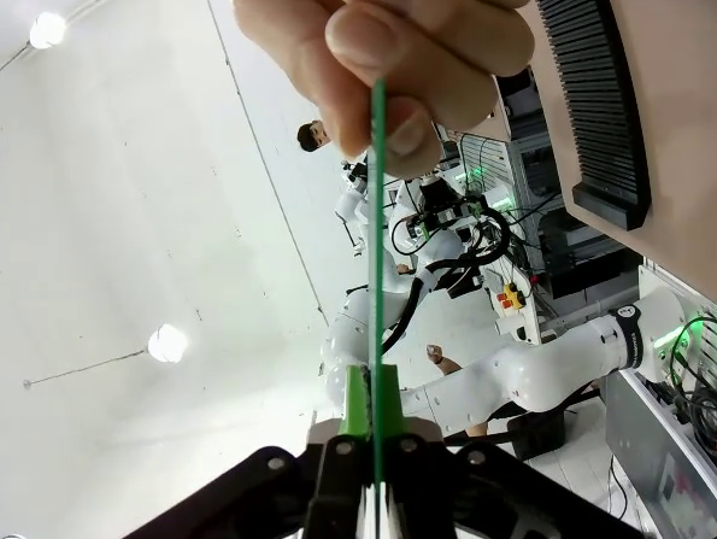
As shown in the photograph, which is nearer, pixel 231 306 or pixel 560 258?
pixel 560 258

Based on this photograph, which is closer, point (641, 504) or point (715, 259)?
point (715, 259)

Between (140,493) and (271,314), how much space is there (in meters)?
2.884

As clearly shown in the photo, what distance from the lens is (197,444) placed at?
168.53 inches

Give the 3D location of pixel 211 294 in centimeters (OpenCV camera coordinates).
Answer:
(-194.8, 33.4, 552.7)

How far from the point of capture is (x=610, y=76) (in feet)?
1.534

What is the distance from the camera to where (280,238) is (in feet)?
17.617

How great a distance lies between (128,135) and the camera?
459.1 cm

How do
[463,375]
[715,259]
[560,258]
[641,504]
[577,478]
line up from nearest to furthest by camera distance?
1. [715,259]
2. [463,375]
3. [641,504]
4. [560,258]
5. [577,478]

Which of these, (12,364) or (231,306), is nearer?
(12,364)

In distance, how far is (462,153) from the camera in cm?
251.0

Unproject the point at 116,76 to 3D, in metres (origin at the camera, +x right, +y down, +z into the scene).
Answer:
(-2.902, -2.315, 4.278)

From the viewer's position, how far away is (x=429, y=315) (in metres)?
5.176

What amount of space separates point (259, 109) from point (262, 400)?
11.010 ft

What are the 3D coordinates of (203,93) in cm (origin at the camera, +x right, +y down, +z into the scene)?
(-180.8, -204.9, 455.0)

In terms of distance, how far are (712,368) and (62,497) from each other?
6.002 meters

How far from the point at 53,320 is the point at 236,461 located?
311.5 centimetres

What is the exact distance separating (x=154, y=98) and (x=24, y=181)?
7.055ft

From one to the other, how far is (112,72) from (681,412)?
225.87 inches

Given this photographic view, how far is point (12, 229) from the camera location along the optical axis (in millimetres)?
4182

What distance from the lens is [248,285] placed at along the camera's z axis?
5.535 meters

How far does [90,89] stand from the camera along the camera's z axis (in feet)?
14.022

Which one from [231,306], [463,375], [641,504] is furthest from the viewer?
[231,306]
